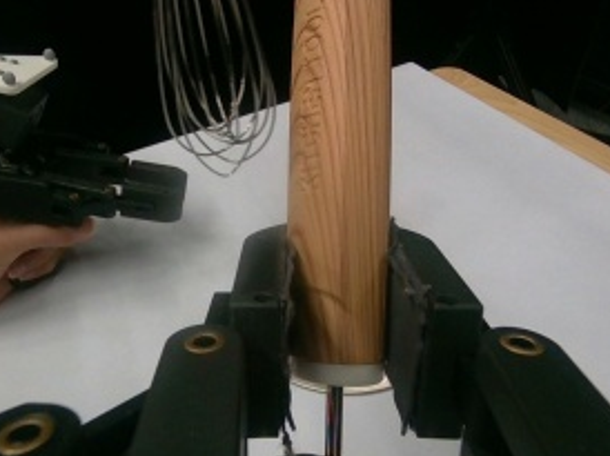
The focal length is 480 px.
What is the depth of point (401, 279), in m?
0.089
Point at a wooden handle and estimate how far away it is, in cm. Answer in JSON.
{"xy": [341, 63], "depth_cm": 9.6}
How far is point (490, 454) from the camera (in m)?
0.070
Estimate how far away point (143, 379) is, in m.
0.296
